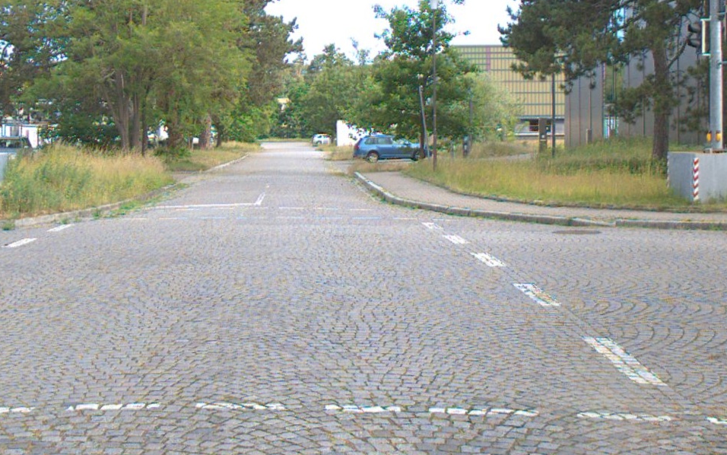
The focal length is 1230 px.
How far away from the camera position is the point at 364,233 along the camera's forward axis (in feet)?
59.2

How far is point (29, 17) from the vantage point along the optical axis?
54585mm

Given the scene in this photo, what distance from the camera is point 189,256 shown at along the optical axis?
14454 millimetres

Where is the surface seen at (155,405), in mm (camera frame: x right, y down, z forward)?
(-1137, 929, 6733)

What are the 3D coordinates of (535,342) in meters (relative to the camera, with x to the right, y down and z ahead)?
(1.21, 0.77, 8.84)

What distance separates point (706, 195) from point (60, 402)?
1824cm

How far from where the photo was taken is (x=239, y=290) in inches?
450

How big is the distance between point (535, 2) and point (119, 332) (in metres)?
30.2

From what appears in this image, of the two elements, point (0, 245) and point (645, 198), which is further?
point (645, 198)

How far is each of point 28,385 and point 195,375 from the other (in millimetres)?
1009

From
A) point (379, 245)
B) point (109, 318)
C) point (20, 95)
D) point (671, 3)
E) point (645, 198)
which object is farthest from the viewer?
point (20, 95)

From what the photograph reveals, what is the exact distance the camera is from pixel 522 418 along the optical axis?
6707 mm

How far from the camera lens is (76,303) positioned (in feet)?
35.0

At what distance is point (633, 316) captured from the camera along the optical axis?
10.0 metres

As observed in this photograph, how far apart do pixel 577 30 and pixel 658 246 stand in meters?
22.0

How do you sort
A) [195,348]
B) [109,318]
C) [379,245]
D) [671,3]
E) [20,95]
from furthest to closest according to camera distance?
[20,95]
[671,3]
[379,245]
[109,318]
[195,348]

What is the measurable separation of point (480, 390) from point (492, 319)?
99.9 inches

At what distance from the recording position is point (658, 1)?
4148cm

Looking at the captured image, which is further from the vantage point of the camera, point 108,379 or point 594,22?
point 594,22

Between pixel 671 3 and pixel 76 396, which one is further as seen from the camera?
pixel 671 3

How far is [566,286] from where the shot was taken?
1187 cm

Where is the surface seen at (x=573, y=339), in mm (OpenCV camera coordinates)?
(1481, 752, 8898)

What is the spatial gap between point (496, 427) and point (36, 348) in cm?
354
